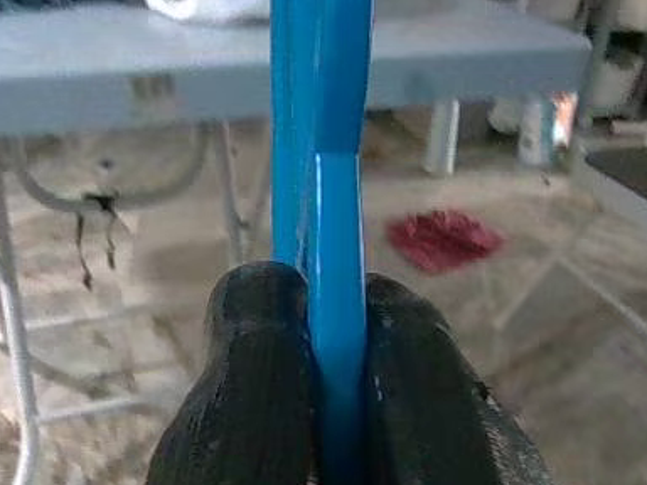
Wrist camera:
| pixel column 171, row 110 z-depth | 461 mm. |
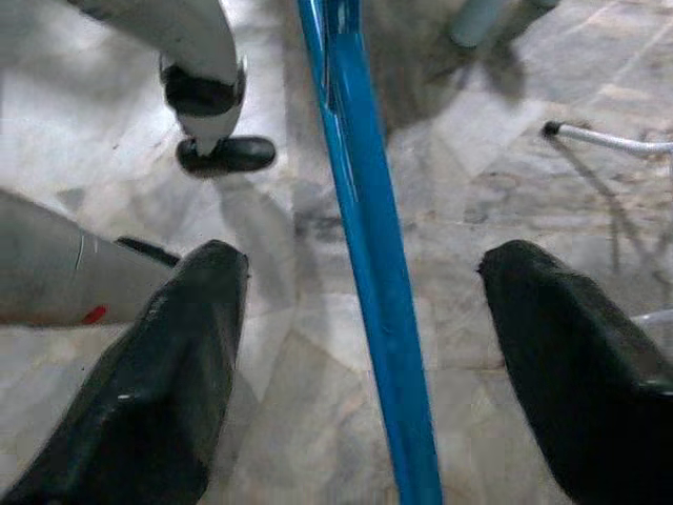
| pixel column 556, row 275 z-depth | 76 mm. |
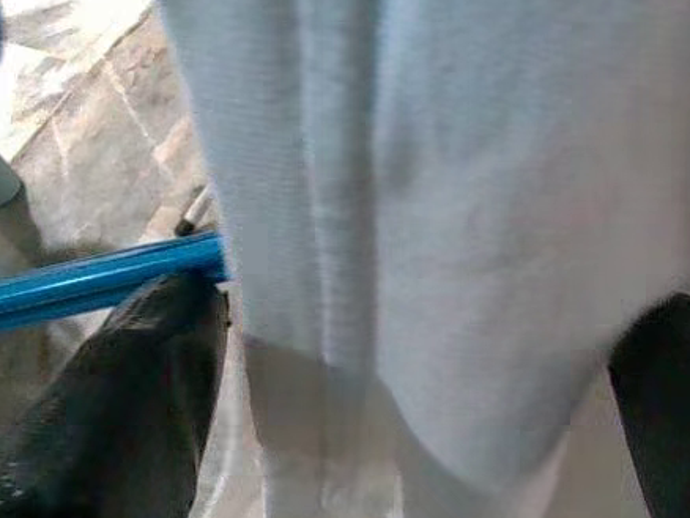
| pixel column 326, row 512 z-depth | 113 mm. |
